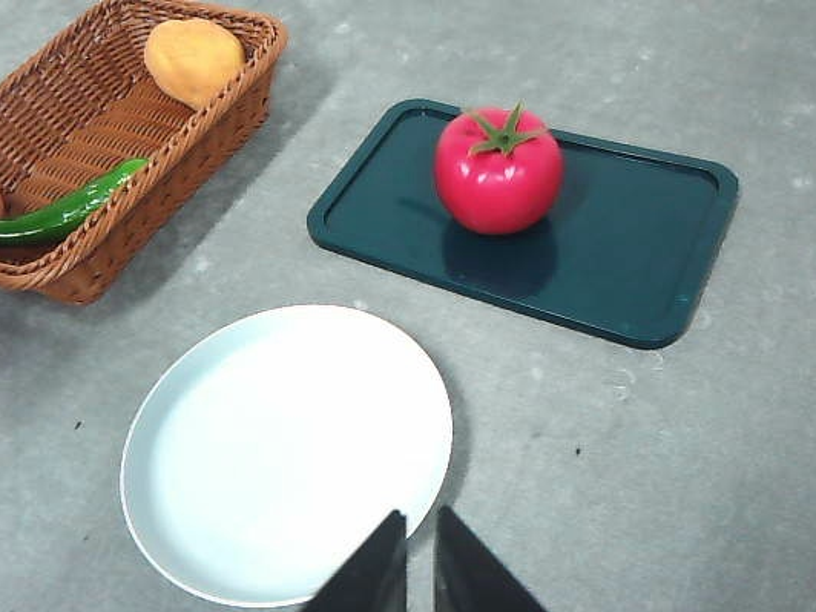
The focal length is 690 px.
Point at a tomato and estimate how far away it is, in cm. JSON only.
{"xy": [499, 167], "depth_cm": 42.2}
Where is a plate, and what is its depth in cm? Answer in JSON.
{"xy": [301, 425], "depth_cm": 39.9}
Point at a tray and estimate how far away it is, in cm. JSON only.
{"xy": [614, 267], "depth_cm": 44.1}
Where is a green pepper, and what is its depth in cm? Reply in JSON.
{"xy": [48, 223], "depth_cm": 47.5}
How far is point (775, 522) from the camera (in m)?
0.346
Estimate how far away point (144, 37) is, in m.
0.592
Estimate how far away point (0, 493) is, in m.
0.402
